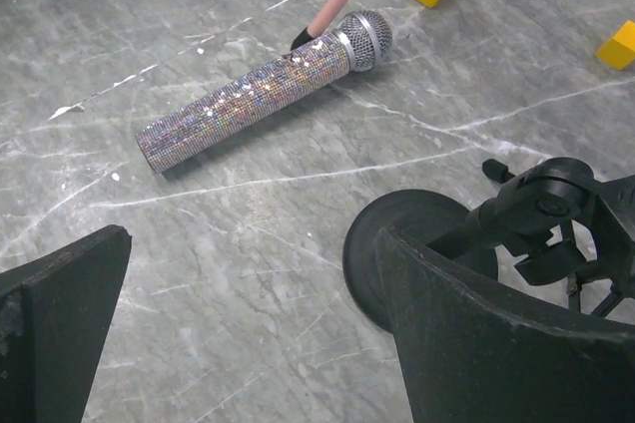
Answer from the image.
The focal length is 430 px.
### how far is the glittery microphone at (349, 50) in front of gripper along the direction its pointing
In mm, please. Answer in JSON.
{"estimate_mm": 232}

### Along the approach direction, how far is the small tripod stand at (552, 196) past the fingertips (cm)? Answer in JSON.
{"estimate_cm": 1.8}

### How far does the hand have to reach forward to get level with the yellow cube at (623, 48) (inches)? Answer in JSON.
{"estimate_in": 9.6}

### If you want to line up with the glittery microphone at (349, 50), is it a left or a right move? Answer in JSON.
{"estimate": "right"}

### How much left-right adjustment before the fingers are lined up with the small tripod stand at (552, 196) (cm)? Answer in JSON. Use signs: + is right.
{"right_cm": 11.3}

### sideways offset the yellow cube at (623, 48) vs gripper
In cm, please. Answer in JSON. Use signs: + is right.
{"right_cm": 31.0}

